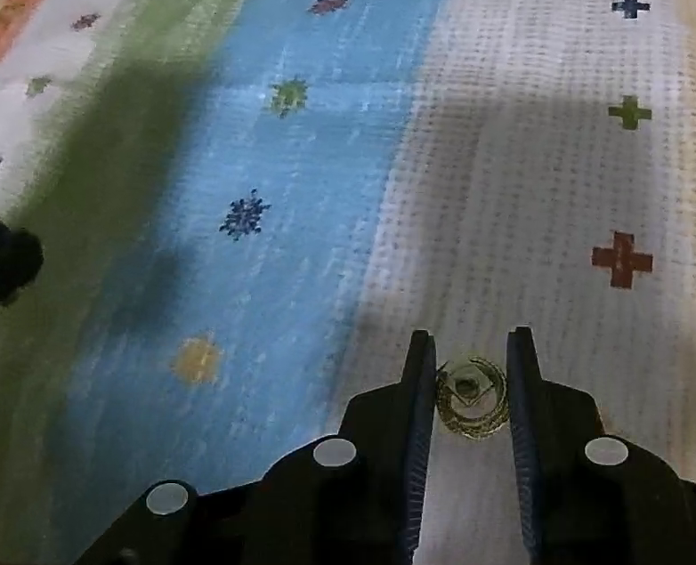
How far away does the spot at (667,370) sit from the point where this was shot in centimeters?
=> 14.3
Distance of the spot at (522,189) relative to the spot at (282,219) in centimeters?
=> 9.0
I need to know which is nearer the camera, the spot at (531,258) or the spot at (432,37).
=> spot at (531,258)
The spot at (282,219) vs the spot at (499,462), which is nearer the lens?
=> spot at (499,462)
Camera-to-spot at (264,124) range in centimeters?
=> 22.8
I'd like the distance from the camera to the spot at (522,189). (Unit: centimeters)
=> 17.8
